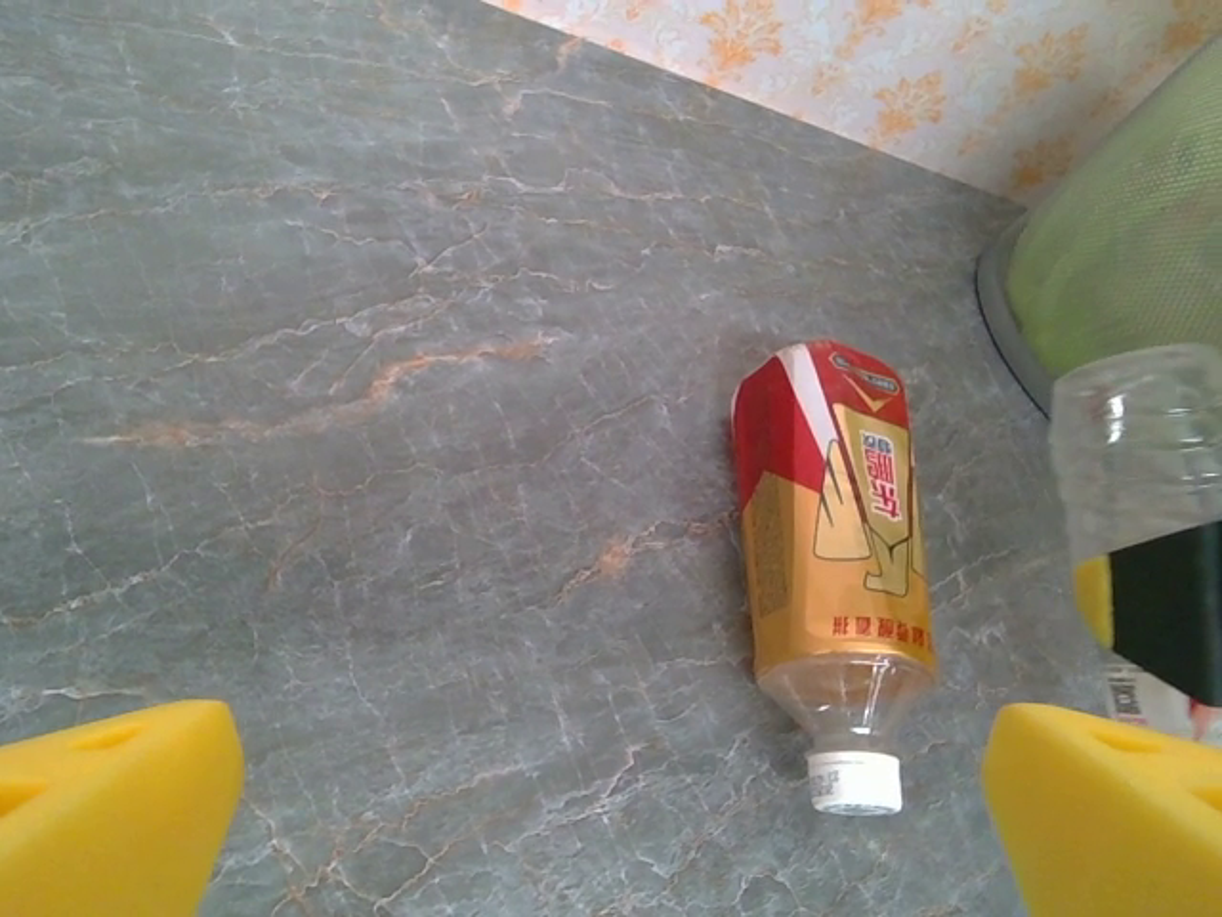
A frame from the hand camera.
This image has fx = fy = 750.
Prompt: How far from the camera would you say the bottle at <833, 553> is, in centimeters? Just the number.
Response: 27.1

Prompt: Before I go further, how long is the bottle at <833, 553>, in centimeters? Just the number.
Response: 18.1

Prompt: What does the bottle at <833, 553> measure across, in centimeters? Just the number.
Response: 6.6

